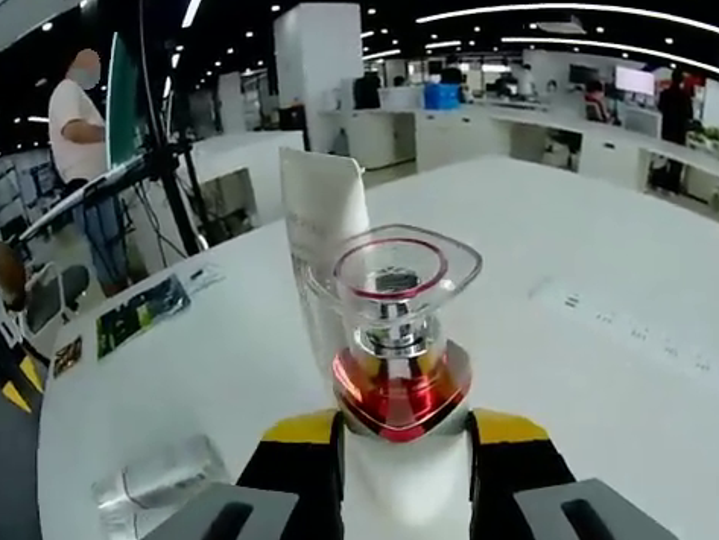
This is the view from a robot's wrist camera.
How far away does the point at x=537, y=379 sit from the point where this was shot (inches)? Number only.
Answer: 8.4
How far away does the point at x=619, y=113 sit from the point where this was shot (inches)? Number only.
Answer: 79.8
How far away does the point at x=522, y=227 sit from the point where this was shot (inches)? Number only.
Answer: 17.3
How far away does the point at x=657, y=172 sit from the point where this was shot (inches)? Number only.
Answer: 94.3
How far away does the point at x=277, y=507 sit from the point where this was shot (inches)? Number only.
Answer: 2.2
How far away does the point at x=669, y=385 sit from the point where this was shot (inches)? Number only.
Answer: 6.4
